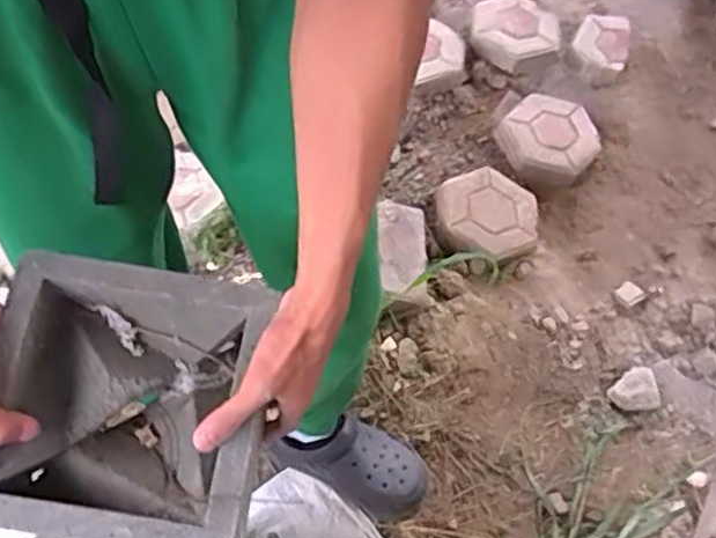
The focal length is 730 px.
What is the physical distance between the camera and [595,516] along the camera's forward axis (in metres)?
1.148

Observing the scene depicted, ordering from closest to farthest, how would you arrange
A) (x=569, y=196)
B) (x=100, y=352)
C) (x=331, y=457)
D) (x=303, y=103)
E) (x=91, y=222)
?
1. (x=303, y=103)
2. (x=100, y=352)
3. (x=91, y=222)
4. (x=331, y=457)
5. (x=569, y=196)

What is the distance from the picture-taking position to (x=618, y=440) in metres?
1.260

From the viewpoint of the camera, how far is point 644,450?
1256mm

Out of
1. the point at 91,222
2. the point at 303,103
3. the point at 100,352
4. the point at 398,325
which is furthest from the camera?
the point at 398,325

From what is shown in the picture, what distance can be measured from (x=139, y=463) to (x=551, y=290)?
3.435 feet

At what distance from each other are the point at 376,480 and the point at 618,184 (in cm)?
90.0

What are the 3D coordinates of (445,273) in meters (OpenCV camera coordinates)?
(0.163, 0.010, 1.364)

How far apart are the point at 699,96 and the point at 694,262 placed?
453 mm

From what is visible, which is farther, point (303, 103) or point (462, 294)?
point (462, 294)

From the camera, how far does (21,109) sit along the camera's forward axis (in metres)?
0.564

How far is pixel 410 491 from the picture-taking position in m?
1.039

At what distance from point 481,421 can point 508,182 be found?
506mm

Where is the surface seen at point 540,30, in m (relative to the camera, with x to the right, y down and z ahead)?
(0.408, -0.531, 1.668)

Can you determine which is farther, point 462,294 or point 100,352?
point 462,294

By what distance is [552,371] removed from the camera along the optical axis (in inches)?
52.54

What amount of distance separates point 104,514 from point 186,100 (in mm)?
318

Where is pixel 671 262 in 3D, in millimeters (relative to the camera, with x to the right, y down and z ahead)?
(640, -13, 1508)

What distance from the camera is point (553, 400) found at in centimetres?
129.5

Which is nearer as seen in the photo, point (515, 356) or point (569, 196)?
point (515, 356)

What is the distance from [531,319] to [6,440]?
1.058 meters

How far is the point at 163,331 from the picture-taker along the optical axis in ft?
1.872

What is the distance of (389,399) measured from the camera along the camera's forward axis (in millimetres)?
1230
